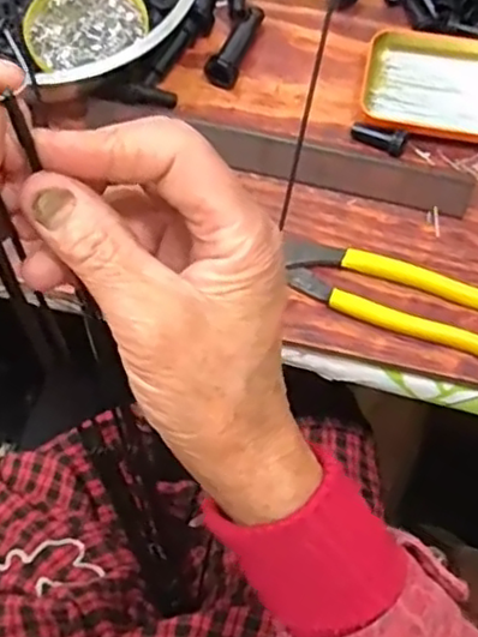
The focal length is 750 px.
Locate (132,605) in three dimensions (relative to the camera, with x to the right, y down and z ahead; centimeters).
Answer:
(-8.0, 21.7, 56.2)

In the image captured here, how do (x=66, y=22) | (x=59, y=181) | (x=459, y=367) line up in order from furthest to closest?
(x=66, y=22) > (x=459, y=367) > (x=59, y=181)

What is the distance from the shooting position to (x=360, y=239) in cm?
50.2

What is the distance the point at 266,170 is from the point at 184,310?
0.300 m

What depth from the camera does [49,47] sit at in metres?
0.528

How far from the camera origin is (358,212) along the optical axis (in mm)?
510

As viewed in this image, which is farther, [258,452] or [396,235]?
[396,235]

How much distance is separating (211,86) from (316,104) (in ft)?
0.252

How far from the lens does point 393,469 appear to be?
118.2 centimetres

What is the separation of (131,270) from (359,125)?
0.331 m

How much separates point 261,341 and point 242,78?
35.8 cm

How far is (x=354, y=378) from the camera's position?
501 millimetres

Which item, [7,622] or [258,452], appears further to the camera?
[7,622]

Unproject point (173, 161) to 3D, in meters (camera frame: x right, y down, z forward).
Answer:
(-0.020, -0.049, 0.235)

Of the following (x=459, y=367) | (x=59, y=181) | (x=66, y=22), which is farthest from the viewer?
(x=66, y=22)

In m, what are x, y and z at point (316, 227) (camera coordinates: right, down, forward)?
(0.052, -0.061, 0.504)

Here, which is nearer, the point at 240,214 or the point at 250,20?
the point at 240,214

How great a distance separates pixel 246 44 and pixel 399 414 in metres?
0.775

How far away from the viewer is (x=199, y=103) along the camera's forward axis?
0.542m

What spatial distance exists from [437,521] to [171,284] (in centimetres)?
100.0

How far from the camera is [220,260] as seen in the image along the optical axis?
9.72 inches

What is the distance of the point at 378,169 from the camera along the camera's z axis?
0.504 metres

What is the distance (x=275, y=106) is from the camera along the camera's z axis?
543 millimetres
